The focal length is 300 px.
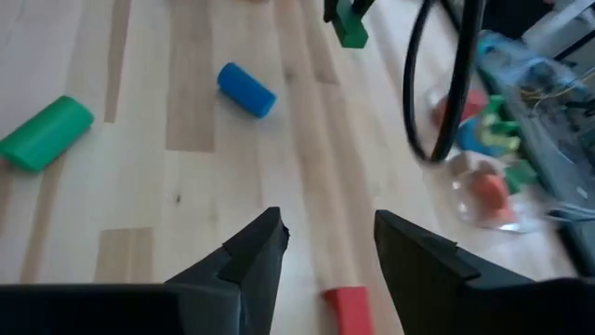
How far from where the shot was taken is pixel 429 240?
79mm

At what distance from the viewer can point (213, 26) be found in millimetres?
378

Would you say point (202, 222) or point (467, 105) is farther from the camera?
point (467, 105)

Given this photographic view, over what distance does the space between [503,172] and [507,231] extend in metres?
0.080

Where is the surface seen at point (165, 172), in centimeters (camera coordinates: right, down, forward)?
(-12.2, 0.3, 27.4)

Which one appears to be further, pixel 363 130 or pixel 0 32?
pixel 363 130

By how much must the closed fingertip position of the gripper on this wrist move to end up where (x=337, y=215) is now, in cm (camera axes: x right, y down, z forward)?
(2.8, 3.0, 21.3)

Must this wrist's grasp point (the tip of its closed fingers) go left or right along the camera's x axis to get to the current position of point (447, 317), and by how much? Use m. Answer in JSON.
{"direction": "right", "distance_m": 0.020}

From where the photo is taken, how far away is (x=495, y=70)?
19.10 inches

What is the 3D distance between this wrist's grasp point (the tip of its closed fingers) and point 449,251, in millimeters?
45

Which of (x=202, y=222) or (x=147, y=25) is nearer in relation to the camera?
(x=202, y=222)

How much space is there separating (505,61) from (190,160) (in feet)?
1.616

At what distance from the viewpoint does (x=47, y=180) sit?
0.773 ft

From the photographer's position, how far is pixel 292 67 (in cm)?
39.8

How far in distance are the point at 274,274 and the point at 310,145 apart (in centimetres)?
26.6

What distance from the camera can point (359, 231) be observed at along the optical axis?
323 mm

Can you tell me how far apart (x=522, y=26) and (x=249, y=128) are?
3.420m

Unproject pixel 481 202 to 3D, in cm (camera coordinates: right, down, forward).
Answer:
(24.3, 4.4, 40.7)

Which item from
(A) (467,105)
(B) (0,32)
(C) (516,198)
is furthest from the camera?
(C) (516,198)

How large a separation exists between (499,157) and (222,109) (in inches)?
15.51

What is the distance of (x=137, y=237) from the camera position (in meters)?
0.242

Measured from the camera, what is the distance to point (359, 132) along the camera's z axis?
39.0 centimetres

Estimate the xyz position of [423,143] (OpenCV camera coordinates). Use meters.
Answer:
(0.173, -0.037, 0.429)

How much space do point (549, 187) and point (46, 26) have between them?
681mm

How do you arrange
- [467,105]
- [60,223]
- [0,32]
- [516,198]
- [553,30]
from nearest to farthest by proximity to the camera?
[60,223] < [0,32] < [467,105] < [516,198] < [553,30]

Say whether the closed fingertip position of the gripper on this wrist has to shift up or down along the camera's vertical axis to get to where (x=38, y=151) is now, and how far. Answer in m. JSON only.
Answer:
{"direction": "up", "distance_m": 0.032}

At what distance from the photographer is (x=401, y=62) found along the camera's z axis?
500 millimetres
